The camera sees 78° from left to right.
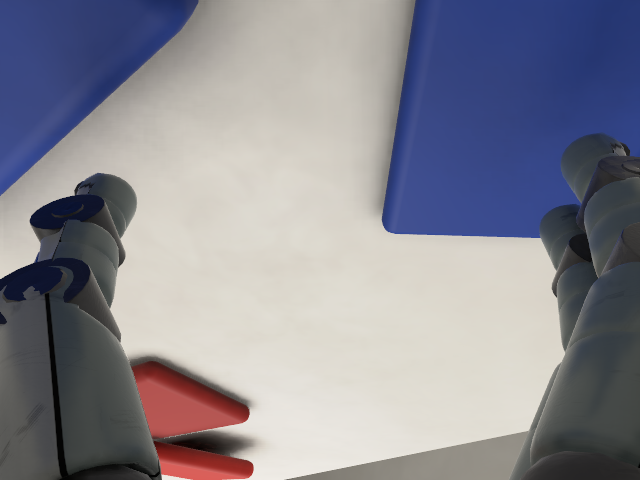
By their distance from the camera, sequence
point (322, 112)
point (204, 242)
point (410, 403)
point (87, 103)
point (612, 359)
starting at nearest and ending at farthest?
point (612, 359) → point (87, 103) → point (322, 112) → point (204, 242) → point (410, 403)

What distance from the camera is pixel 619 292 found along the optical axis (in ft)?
0.197

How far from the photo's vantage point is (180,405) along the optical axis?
0.361 meters

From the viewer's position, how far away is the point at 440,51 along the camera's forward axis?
0.123 meters

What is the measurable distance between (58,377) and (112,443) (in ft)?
0.049

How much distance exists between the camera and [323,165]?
0.175 metres

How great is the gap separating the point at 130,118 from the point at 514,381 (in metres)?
0.341

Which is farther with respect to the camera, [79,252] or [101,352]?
[79,252]

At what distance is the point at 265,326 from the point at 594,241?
23.1 cm

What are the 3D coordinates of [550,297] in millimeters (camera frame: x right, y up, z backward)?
(140, -35, -241)

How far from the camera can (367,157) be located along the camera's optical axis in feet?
0.560

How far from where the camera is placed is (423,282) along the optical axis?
0.236m

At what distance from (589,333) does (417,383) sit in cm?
31.2

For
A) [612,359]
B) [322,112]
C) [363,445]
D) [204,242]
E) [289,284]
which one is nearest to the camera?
[612,359]

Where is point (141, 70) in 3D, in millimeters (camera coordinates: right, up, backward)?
(-66, 63, -146)

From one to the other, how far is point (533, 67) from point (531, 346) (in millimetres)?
226

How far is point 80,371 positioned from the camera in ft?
0.205

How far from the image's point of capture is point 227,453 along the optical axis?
0.551 meters

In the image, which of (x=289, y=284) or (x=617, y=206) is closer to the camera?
(x=617, y=206)

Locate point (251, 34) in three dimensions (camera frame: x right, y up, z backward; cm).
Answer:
(-2.3, 7.0, -13.5)

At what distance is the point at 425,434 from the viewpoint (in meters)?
0.449

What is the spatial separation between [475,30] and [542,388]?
12.90 inches
